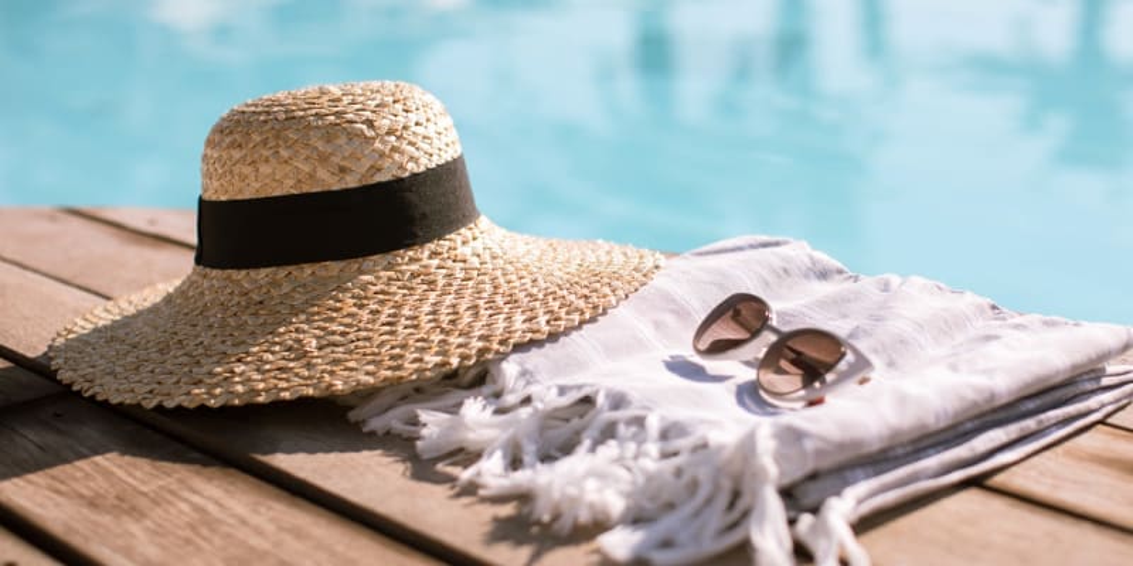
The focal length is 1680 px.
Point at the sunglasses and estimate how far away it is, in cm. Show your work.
Pixel: (779, 353)
Edges: (703, 321), (863, 384)
Apparent span = √((863 − 703)² + (384 − 321)²) = 172 px
Actual span ≈ 11.0 cm
Distance from the camera = focal length × actual span ÷ apparent span = 1680 × 11.0 ÷ 172 = 107.4 cm
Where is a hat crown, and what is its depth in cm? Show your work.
Pixel: (326, 140)
Edges: (201, 160), (451, 120)
Apparent span = √((451 − 201)² + (160 − 120)²) = 253 px
Actual span ≈ 17.8 cm
Distance from the camera = focal length × actual span ÷ apparent span = 1680 × 17.8 ÷ 253 = 118.2 cm
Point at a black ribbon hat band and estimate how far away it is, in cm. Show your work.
Pixel: (334, 221)
Edges: (198, 244), (473, 201)
Apparent span = √((473 − 198)² + (244 − 201)²) = 278 px
Actual span ≈ 19.6 cm
Distance from the camera = focal length × actual span ÷ apparent span = 1680 × 19.6 ÷ 278 = 118.4 cm
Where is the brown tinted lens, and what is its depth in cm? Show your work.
Pixel: (799, 360)
Edges: (759, 381), (840, 340)
Apparent span = √((840 − 759)² + (381 − 340)²) = 91 px
Actual span ≈ 5.8 cm
Distance from the camera = focal length × actual span ÷ apparent span = 1680 × 5.8 ÷ 91 = 107.1 cm
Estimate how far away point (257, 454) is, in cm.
107.7
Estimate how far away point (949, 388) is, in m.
1.03
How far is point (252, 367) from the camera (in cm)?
111.8
